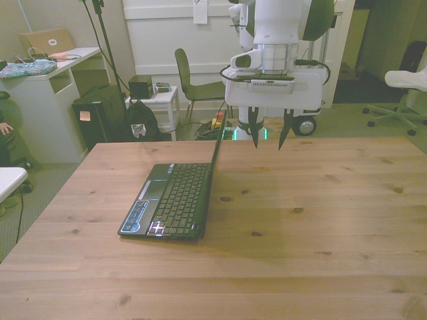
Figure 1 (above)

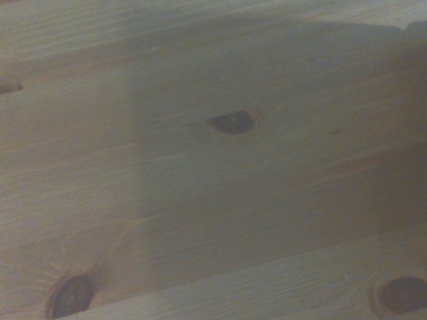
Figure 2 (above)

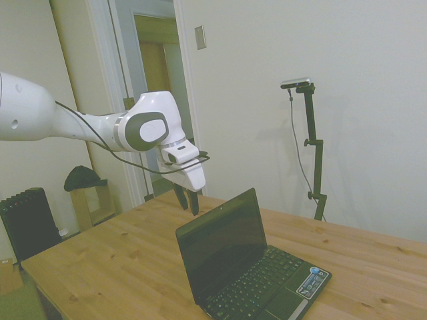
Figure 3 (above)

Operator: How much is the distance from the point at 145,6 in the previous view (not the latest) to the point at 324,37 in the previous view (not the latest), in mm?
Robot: 116
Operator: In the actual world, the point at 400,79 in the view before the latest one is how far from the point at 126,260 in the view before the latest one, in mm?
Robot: 203
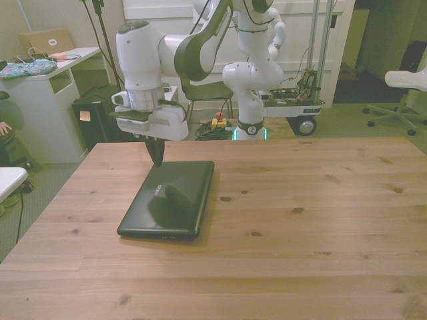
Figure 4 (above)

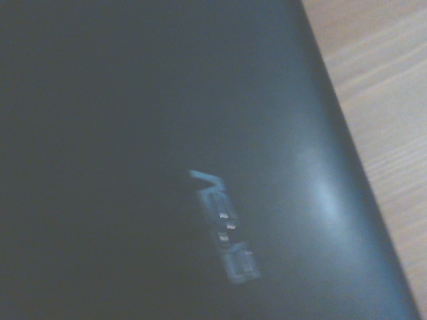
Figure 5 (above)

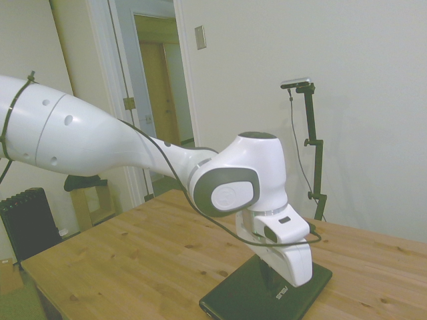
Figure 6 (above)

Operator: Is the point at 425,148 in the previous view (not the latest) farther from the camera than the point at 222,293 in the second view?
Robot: No.
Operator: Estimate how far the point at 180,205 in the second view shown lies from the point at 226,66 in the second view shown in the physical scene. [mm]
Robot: 92
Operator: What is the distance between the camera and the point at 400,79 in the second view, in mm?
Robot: 341
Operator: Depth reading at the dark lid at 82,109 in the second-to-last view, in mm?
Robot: 164
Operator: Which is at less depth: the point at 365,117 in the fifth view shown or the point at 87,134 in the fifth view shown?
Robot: point at 87,134 in the fifth view shown
